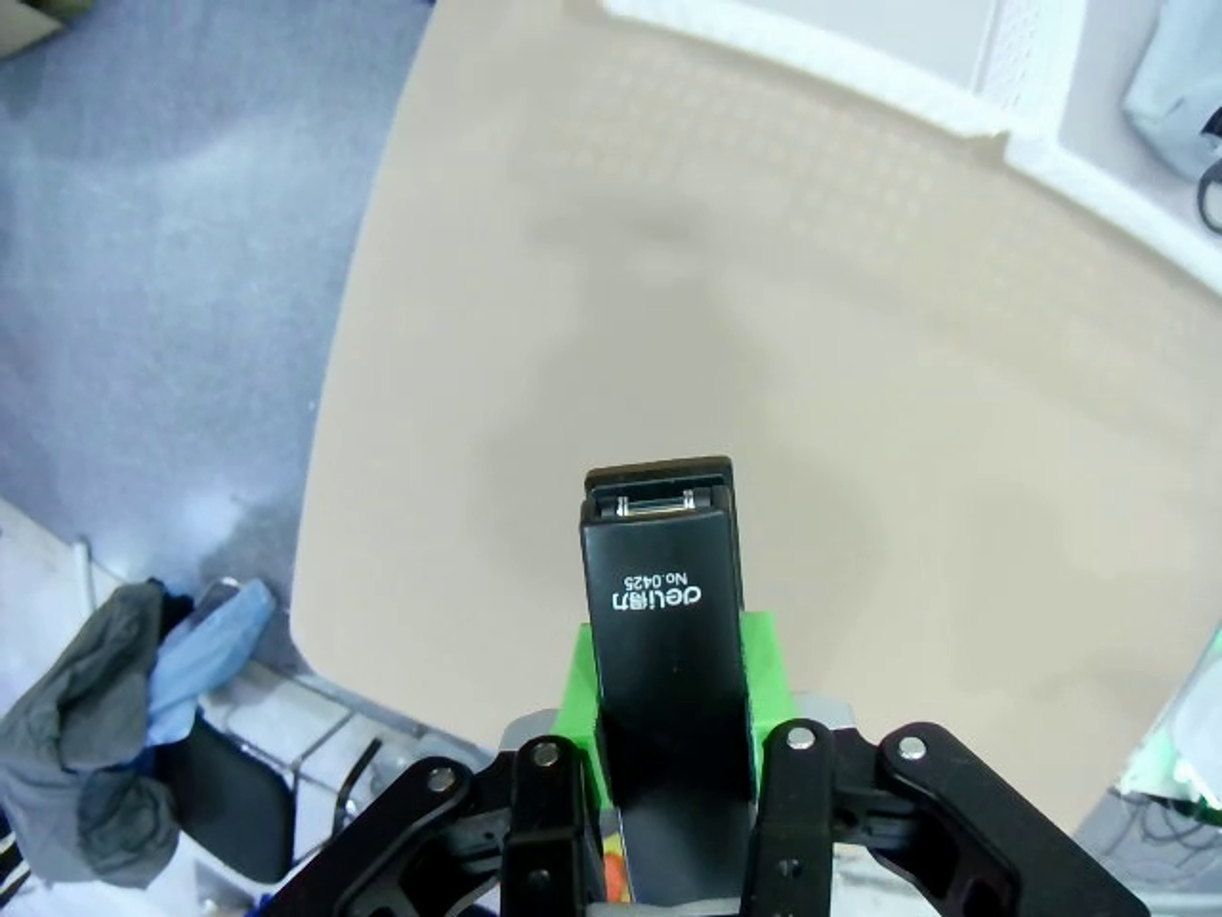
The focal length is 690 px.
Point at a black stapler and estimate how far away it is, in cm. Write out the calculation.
Location: (663, 612)
Opposite edges: (598, 688), (745, 676)
Span in the image = √((745 - 598)² + (688 - 676)²) = 147 px
Actual span ≈ 2.7 cm
Depth = focal length × actual span / span in the image = 690 × 2.7 / 147 = 12.7 cm
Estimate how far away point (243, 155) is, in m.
1.253
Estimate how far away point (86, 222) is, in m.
1.354
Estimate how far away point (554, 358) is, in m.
0.352
